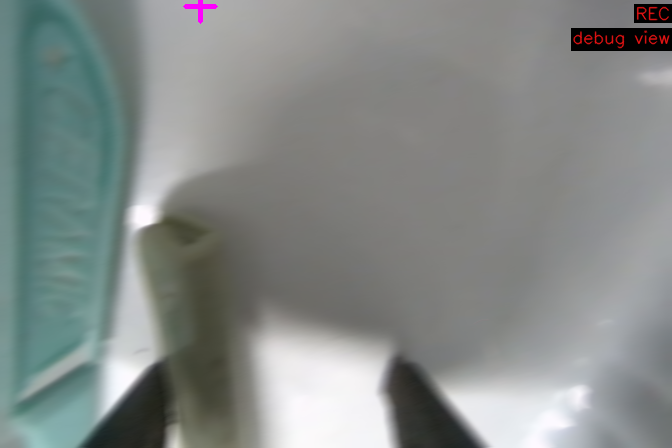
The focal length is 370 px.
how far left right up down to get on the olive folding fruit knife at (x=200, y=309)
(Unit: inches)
left 0.7 inches, then up 1.2 inches

